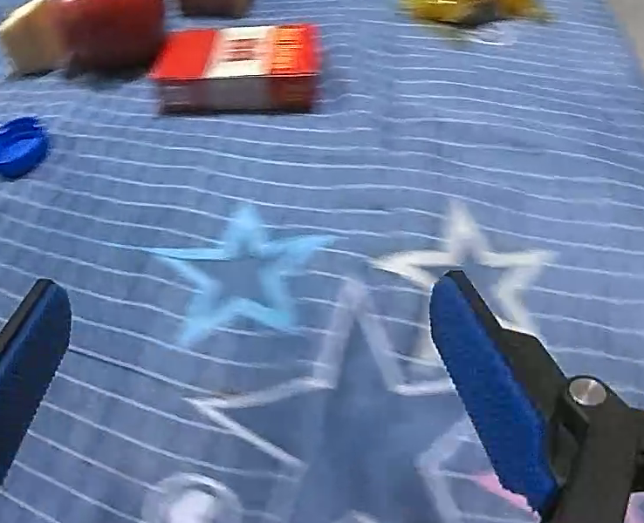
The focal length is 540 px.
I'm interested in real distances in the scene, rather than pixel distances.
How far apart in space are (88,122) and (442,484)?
0.803ft

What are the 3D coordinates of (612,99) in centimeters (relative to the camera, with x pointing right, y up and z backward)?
(16.2, 7.9, -25.4)

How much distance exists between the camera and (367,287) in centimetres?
19.1

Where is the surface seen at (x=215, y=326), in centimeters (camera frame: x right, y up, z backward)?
(-3.7, -2.3, -18.5)

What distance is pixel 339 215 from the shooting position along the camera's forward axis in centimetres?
21.4

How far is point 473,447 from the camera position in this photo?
155 mm

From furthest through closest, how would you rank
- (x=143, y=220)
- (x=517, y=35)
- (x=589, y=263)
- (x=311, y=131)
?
(x=517, y=35)
(x=311, y=131)
(x=143, y=220)
(x=589, y=263)

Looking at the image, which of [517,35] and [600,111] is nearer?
[600,111]

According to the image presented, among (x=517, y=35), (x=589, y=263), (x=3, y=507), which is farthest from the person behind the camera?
(x=517, y=35)

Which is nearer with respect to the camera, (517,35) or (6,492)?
(6,492)

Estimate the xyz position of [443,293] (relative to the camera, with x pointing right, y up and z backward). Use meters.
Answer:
(0.026, -0.007, -0.114)

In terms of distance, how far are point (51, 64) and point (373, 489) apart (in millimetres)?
312

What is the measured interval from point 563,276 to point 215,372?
0.423ft

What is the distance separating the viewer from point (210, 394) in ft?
0.551

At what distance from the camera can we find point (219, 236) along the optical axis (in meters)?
0.210

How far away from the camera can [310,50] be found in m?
0.259

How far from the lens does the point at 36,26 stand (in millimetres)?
279

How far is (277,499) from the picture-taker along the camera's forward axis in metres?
0.146

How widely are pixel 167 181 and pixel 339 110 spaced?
9.2cm

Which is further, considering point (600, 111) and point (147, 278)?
point (600, 111)

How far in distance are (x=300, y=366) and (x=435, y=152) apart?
0.117m

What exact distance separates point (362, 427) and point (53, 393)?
4.08 inches

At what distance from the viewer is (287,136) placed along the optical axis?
9.70 inches
